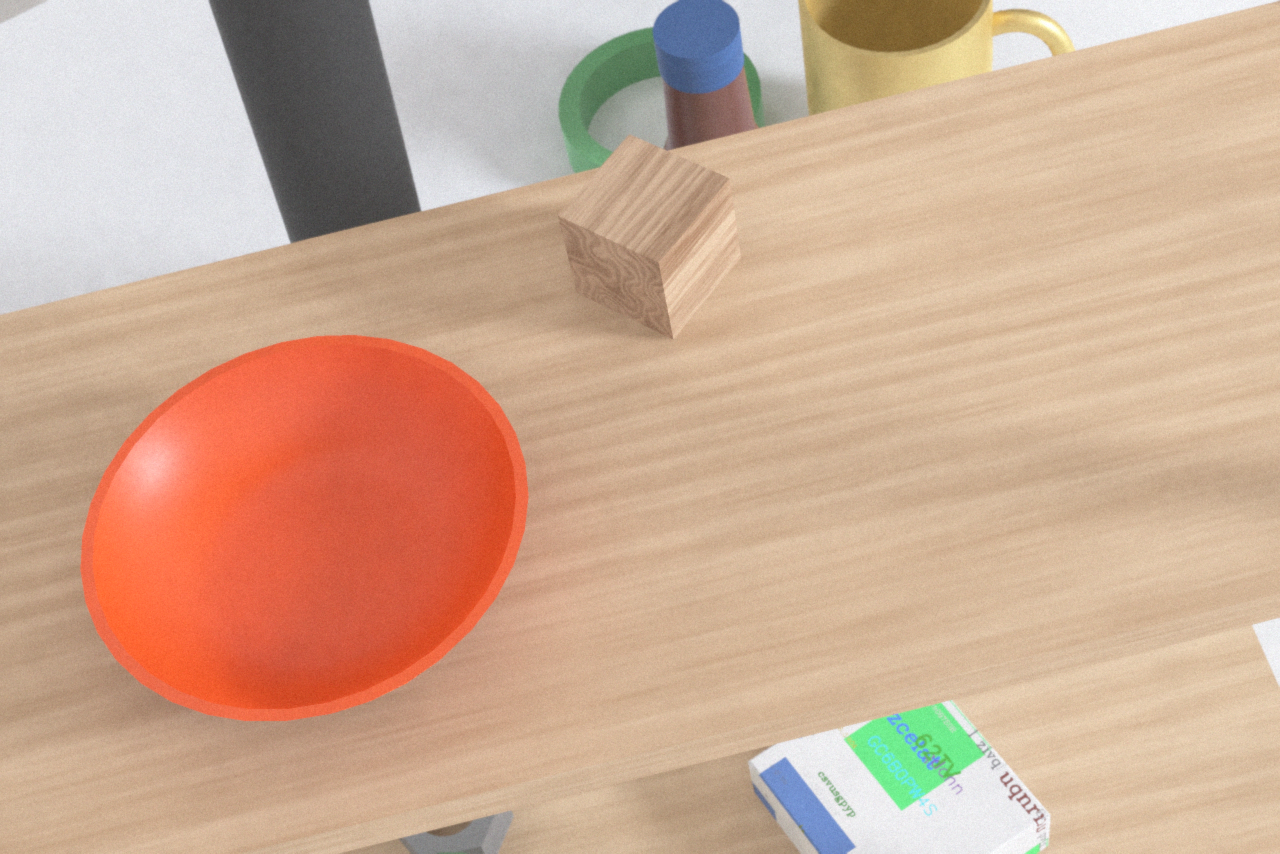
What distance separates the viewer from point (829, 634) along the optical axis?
499 millimetres

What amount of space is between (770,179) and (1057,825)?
1.027 feet

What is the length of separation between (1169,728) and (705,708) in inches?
14.06

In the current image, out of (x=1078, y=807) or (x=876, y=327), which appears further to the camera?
(x=1078, y=807)

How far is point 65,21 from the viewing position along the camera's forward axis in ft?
3.674

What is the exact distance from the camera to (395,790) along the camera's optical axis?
49.1cm

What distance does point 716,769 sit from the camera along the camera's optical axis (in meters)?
0.810

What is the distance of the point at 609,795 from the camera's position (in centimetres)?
81.0

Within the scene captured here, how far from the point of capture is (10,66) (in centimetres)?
110.5

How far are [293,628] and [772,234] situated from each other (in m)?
0.166

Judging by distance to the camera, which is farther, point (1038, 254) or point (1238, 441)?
point (1038, 254)

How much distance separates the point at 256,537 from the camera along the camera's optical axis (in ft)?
1.744

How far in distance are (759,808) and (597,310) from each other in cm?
29.7

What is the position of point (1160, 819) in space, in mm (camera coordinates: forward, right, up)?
(776, 189, -143)

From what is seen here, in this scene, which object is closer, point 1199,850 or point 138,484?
point 138,484

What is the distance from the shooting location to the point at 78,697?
1.694ft

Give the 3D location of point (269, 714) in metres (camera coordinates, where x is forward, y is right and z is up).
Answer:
(0.479, -0.083, -0.065)
